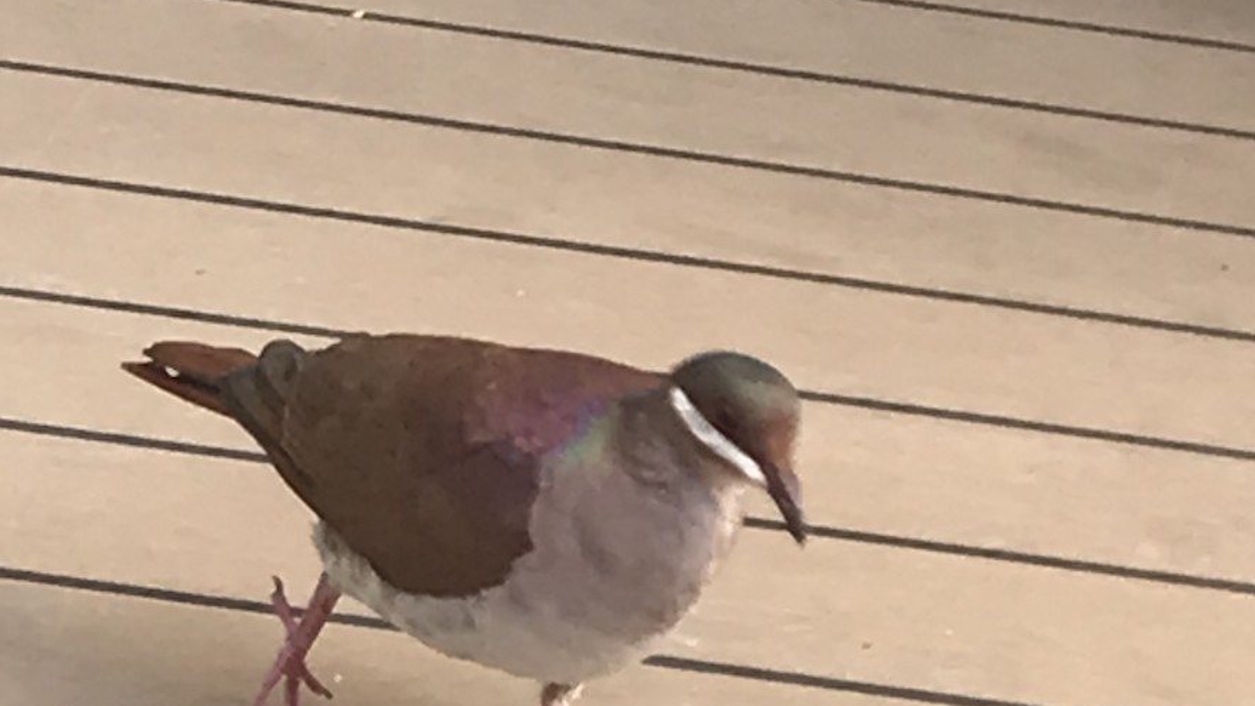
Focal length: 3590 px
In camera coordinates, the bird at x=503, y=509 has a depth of 119.2cm.
